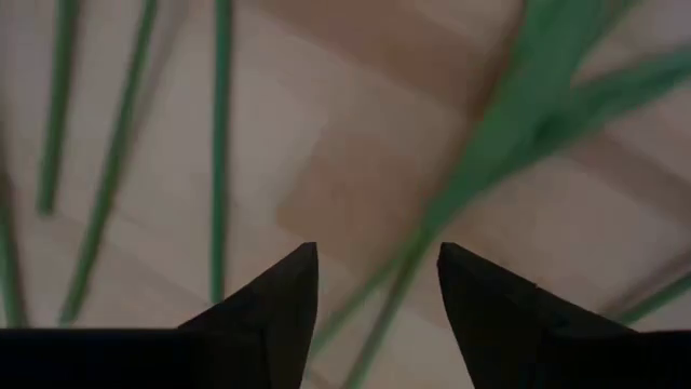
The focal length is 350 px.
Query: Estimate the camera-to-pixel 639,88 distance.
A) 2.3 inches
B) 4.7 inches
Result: B)
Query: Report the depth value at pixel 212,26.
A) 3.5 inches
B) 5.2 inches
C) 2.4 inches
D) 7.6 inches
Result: B)
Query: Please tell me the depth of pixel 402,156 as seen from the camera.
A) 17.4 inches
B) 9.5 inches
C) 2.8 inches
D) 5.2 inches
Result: D)
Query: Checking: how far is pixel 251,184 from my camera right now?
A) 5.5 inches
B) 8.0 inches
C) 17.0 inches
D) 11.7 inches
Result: A)
